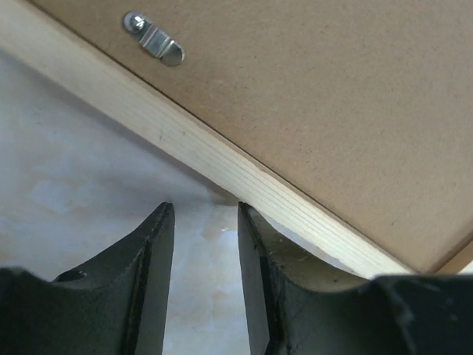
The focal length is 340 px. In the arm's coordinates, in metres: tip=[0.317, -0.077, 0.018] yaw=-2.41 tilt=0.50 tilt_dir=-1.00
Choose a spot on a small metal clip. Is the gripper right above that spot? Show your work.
Small metal clip: at (155, 41)
Where the gripper would land: (205, 205)
Gap right in the picture ≈ -0.019 m
Gap up in the picture ≈ 0.070 m
Picture right, in the arm's axes = (cos(yaw), sin(yaw)) = (cos(-2.41), sin(-2.41)) = (-0.744, -0.668)
Picture up, in the arm's axes = (-sin(yaw), cos(yaw)) = (0.668, -0.744)
Move = gap right × picture right + gap up × picture up = -0.019 × (-0.744, -0.668) + 0.070 × (0.668, -0.744) = (0.061, -0.039) m
Target = tip + move = (0.317, -0.077) + (0.061, -0.039) = (0.378, -0.116) m
Distance to move = √(0.061² + (-0.039)²) = 0.072 m
Lined up (within 0.02 m)? 0.072 ≥ 0.02, so no
